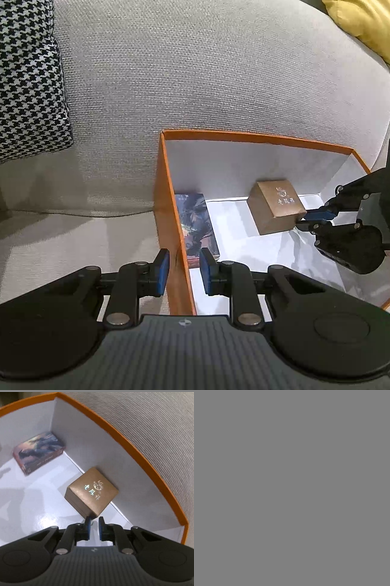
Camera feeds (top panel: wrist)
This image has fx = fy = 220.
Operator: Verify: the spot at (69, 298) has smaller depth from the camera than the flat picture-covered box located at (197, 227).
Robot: yes
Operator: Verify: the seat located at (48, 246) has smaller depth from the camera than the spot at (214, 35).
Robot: no
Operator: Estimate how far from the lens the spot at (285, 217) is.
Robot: 24.2 cm
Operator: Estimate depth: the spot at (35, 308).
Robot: 5.2 cm
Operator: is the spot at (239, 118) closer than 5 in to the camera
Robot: no
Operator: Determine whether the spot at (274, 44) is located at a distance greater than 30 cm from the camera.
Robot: no
